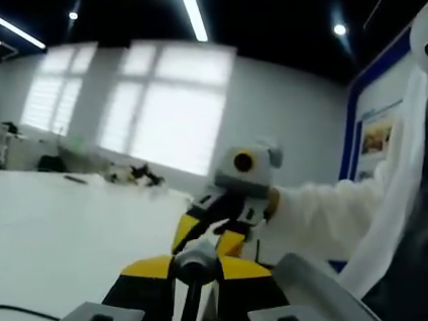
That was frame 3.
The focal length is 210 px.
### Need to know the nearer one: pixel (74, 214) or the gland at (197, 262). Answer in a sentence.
Between pixel (74, 214) and the gland at (197, 262), the one that comes first in depth is the gland at (197, 262).

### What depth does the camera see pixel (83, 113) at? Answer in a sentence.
Looking through the camera, pixel (83, 113) is about 256.4 centimeters away.

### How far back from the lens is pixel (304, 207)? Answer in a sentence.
From the lens, pixel (304, 207) is about 34.0 centimeters away.

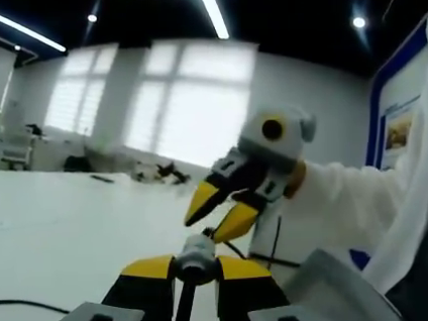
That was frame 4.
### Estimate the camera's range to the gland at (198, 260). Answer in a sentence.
The gland at (198, 260) sits 9.8 centimeters from the camera.

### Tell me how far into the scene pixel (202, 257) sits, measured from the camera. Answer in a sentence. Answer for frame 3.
The camera sees pixel (202, 257) at a depth of 9.9 centimeters.

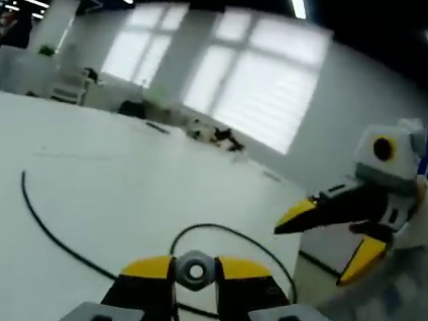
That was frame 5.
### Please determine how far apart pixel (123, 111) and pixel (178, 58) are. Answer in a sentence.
Measured point to point, pixel (123, 111) and pixel (178, 58) are 165.3 centimeters apart.

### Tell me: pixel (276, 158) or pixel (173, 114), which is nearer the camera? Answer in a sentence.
Of pixel (276, 158) and pixel (173, 114), the shallower in depth is pixel (276, 158).

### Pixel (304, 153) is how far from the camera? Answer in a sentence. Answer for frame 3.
Pixel (304, 153) lies at roughly 228.8 centimeters from the camera.

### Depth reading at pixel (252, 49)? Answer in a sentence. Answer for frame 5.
In camera coordinates, pixel (252, 49) has a depth of 234.4 centimeters.

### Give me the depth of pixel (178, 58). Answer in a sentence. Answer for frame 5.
From the lens, pixel (178, 58) is about 274.7 centimeters away.

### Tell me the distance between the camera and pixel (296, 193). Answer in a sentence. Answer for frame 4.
As far as I can tell, pixel (296, 193) is 30.4 centimeters from the camera.

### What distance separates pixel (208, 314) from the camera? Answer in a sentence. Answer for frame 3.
Pixel (208, 314) appears at a camera distance of 38.4 centimeters.

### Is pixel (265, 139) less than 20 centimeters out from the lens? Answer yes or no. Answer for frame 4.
No

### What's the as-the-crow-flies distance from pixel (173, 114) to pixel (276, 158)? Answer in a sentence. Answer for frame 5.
The estimated distance from pixel (276, 158) to pixel (173, 114) is 139.3 centimeters.

